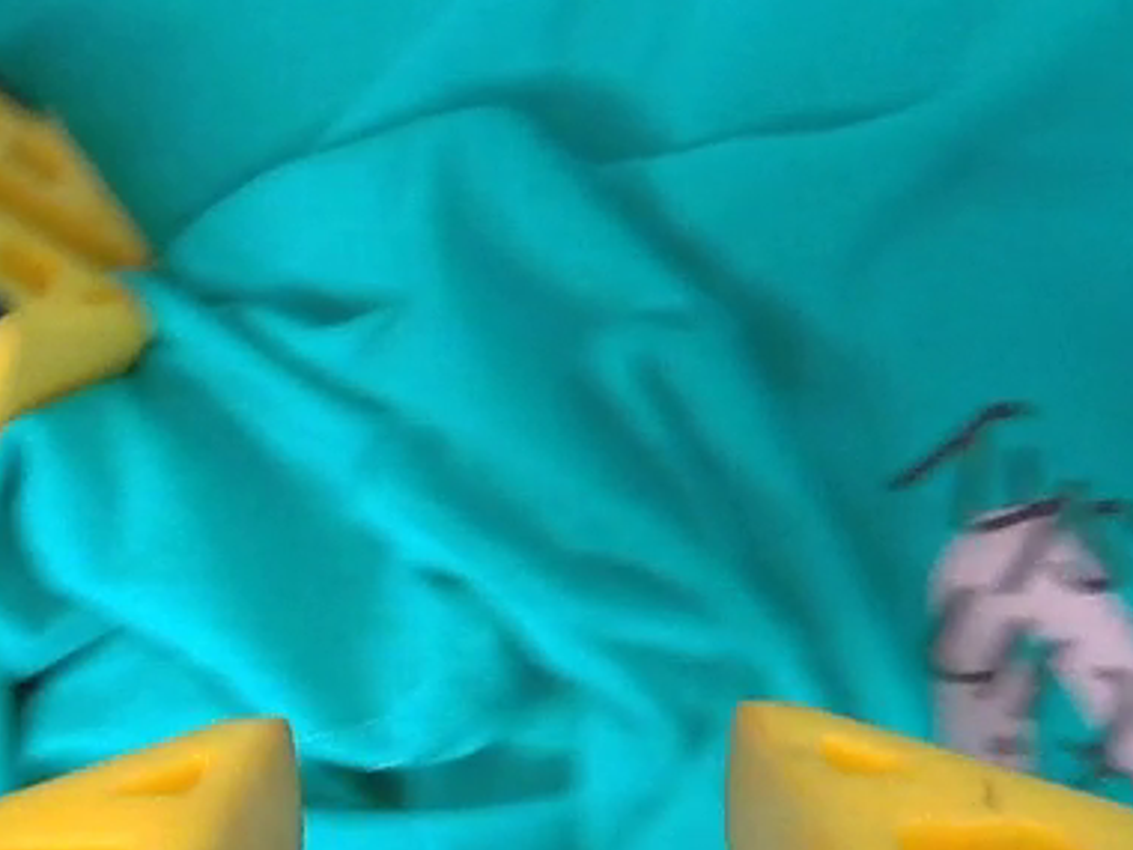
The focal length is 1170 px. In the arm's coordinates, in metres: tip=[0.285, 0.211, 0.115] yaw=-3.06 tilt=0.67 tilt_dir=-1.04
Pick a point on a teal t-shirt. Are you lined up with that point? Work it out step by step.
Teal t-shirt: pixel (773, 117)
Going straight down, the gripper lands at: (693, 646)
Error right in the picture ≈ 0.014 m
Error up in the picture ≈ 0.079 m
Picture right, in the arm's axes = (cos(yaw), sin(yaw)) = (cos(-3.06), sin(-3.06)) = (-0.997, -0.082)
Picture up, in the arm's axes = (-sin(yaw), cos(yaw)) = (0.082, -0.997)
Move = error right × picture right + error up × picture up = 0.014 × (-0.997, -0.082) + 0.079 × (0.082, -0.997) = (-0.007, -0.080) m
New position = tip + move = (0.285, 0.211) + (-0.007, -0.080) = (0.278, 0.131) m
Length of the move = √((-0.007)² + (-0.080)²) = 0.080 m
Lined up (within 0.02 m)? 0.080 ≥ 0.02, so no
